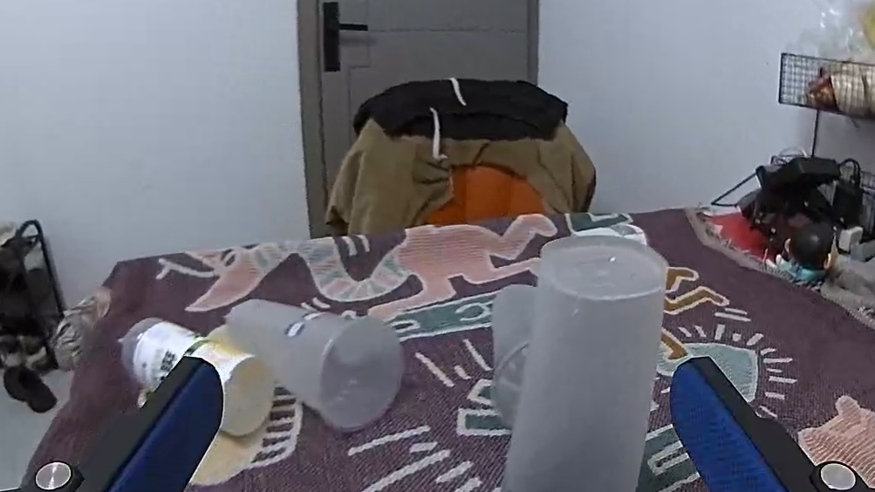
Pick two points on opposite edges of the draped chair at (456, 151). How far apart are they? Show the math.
True size ≈ 55.2 cm
Opposite edges: (340, 164), (577, 138)
Size in the image = √((577 − 340)² + (164 − 138)²) = 238 px
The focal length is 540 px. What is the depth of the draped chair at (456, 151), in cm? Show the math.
Depth = focal length × true size ÷ size in the image = 540 × 55.2 ÷ 238 = 125.2 cm
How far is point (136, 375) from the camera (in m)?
0.364
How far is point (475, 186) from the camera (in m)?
1.263
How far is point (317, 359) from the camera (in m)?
0.344
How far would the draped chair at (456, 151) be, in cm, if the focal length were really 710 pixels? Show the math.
Depth = focal length × true size ÷ size in the image = 710 × 55.2 ÷ 238 = 164.7 cm
